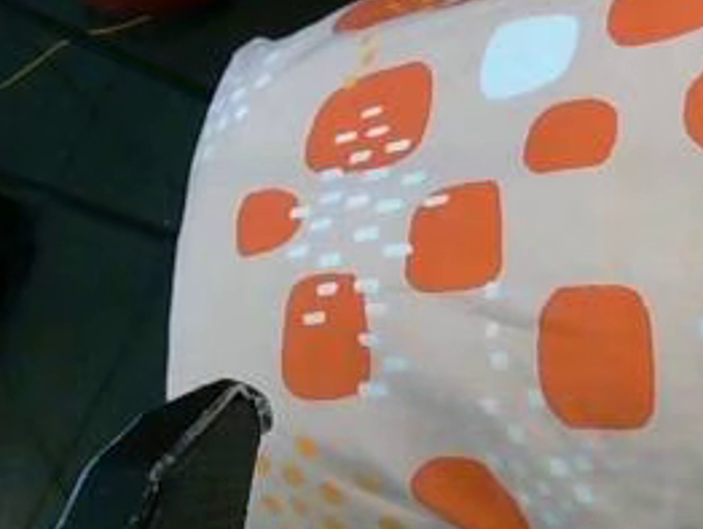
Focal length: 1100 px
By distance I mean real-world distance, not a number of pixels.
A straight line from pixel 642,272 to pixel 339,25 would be 14 inches long.
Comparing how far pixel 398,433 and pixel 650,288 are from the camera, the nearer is pixel 650,288.
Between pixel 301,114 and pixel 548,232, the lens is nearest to pixel 548,232.
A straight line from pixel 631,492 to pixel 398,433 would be 5 inches long.
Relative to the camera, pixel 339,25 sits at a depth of 29 inches.
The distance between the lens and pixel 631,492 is 18 inches.
